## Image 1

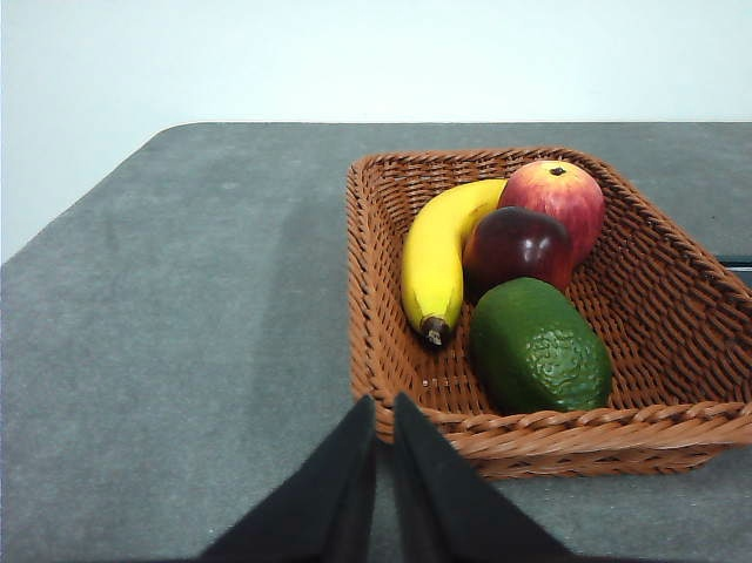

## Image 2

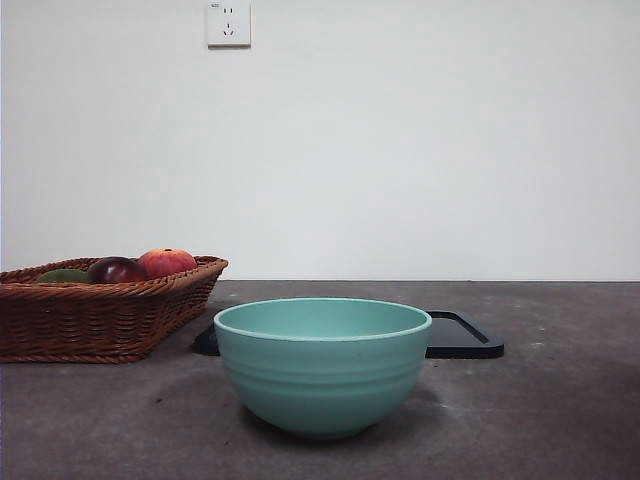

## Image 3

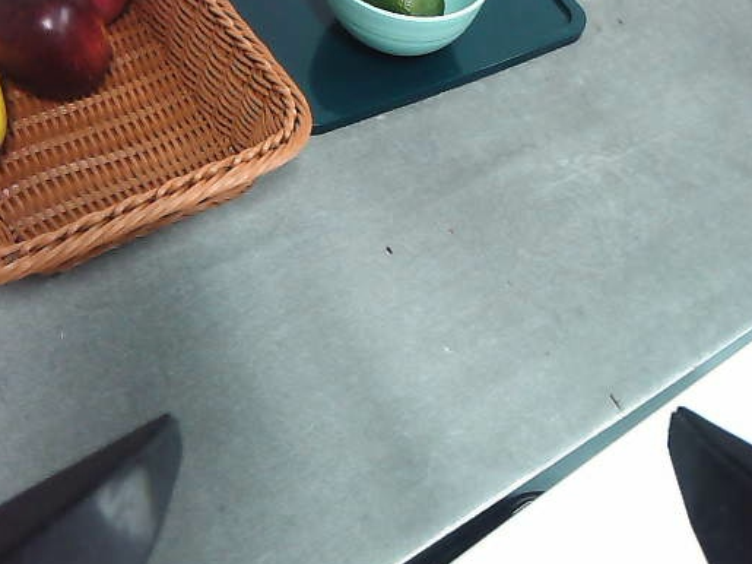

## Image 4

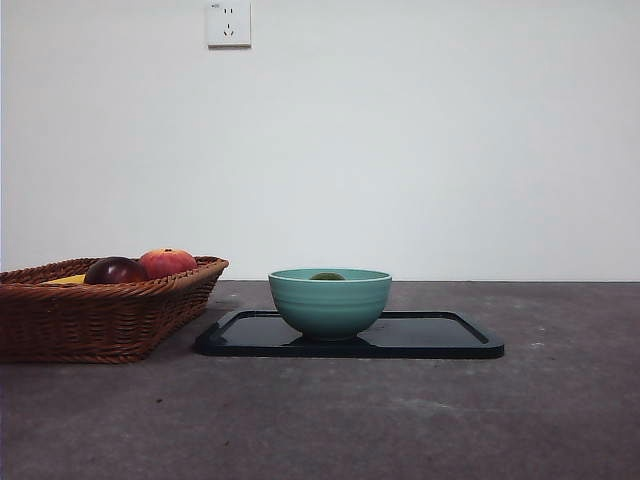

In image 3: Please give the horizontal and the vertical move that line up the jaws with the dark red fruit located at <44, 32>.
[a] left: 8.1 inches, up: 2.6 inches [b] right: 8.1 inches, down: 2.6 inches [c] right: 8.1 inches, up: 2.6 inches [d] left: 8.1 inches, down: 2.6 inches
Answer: [a]
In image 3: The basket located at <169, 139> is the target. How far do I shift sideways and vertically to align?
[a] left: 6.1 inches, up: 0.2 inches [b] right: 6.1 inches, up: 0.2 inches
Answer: [a]
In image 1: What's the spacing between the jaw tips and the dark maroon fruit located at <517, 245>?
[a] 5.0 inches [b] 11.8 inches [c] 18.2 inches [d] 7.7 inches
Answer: [d]
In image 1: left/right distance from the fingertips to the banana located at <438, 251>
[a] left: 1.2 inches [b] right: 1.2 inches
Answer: [b]
